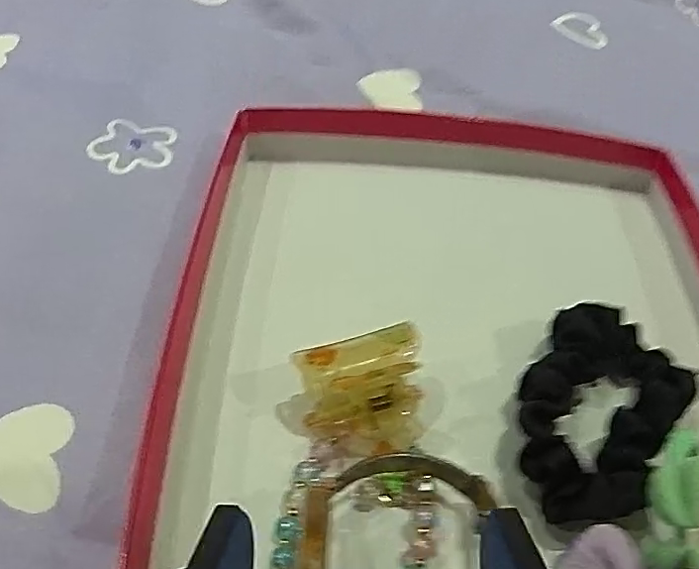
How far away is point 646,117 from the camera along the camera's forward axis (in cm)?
32.4

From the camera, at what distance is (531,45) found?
1.145 feet

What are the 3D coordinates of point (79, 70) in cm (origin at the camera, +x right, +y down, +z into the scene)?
(-14.8, -12.2, 30.2)

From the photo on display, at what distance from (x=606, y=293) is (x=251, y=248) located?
14.8 cm

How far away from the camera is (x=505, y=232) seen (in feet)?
0.86

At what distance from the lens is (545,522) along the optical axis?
0.17 meters

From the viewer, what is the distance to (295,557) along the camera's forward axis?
0.504 ft

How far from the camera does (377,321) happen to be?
0.734 ft

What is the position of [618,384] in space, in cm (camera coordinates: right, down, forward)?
(9.9, 3.5, 20.8)

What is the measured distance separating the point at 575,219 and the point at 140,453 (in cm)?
21.4

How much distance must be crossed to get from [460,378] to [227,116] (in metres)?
0.18

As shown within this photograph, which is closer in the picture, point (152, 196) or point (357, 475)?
point (357, 475)

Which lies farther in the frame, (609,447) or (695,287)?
(695,287)

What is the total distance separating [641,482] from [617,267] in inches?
4.58

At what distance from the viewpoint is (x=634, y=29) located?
1.221 feet

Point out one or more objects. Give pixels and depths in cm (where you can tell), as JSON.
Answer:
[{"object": "beaded bracelet", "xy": [296, 540]}, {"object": "red tray", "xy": [187, 352], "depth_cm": 19.5}, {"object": "gold watch", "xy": [395, 560], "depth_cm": 16.4}, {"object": "green hair tie", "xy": [682, 511]}]

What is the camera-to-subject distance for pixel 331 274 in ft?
0.78

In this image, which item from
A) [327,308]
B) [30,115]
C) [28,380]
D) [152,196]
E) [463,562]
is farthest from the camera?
[30,115]
